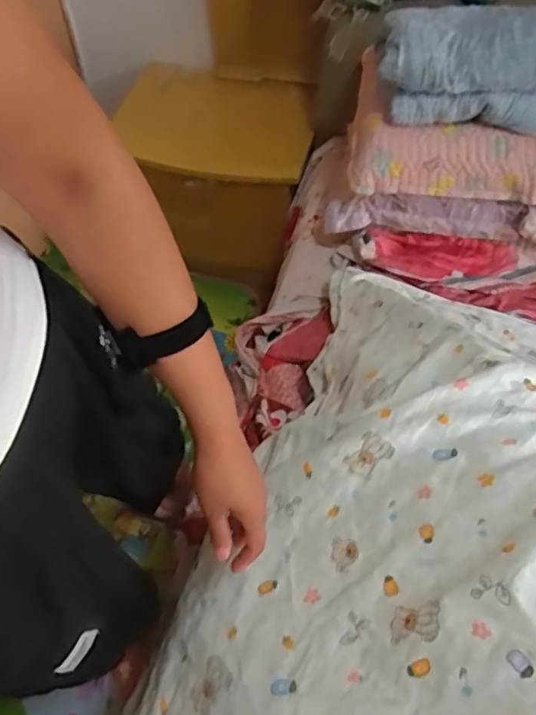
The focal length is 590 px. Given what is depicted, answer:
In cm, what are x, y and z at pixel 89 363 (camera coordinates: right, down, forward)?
(-15.5, 0.6, 50.5)

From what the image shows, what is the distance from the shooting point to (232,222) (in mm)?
1690

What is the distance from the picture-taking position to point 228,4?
1.705 m

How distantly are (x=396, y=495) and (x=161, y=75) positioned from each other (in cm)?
167.7

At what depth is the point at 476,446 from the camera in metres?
0.722

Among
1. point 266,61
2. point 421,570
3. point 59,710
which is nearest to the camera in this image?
point 421,570

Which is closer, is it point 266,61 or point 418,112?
point 418,112

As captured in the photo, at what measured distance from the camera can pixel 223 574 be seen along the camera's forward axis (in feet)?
2.333

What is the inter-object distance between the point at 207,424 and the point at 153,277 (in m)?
0.134

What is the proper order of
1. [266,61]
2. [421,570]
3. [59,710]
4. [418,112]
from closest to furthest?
[421,570] → [418,112] → [59,710] → [266,61]

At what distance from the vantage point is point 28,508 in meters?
0.422

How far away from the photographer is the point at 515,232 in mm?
1210

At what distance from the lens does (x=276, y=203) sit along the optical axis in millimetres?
1591

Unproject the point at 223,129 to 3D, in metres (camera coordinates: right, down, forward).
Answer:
(-0.140, -0.713, 1.851)

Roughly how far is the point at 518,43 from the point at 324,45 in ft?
2.094

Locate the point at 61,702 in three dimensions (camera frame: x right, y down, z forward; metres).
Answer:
(-0.449, 0.750, 1.250)

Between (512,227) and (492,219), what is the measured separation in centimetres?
4.5

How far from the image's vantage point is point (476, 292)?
45.94 inches

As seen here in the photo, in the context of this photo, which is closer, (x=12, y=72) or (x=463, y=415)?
(x=12, y=72)

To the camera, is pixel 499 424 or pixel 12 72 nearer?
pixel 12 72

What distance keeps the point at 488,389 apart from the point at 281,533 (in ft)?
1.066

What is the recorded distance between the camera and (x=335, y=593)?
2.206 feet

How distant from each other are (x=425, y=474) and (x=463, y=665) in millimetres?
233
